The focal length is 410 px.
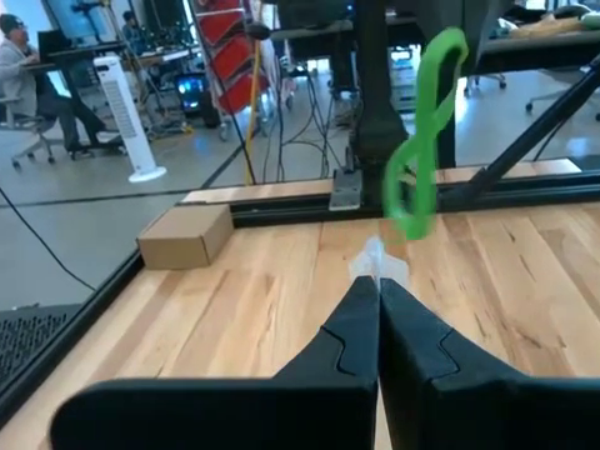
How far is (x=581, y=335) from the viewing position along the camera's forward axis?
36.5 cm

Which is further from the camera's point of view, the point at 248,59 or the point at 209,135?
the point at 209,135

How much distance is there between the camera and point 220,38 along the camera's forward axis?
358.3cm

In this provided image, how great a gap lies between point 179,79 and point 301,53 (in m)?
3.487

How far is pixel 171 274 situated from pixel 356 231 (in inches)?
10.98

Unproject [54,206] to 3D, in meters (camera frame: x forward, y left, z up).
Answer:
(3.180, 1.815, 0.134)

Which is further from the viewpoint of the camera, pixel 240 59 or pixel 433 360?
pixel 240 59

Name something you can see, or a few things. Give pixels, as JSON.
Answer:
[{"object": "green rubber band", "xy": [425, 139]}]

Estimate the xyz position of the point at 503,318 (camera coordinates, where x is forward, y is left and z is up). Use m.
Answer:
(0.407, -0.214, -0.098)

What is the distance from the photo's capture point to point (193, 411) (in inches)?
1.38

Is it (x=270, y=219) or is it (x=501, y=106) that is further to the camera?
(x=501, y=106)

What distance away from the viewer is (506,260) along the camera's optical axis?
19.32 inches

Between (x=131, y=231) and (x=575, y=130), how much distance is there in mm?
3171

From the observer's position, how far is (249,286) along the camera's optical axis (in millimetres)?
544

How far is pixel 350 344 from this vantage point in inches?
2.63

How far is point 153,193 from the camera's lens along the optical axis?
307.5 centimetres

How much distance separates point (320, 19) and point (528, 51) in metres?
0.456

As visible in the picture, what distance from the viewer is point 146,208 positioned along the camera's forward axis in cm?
286.1
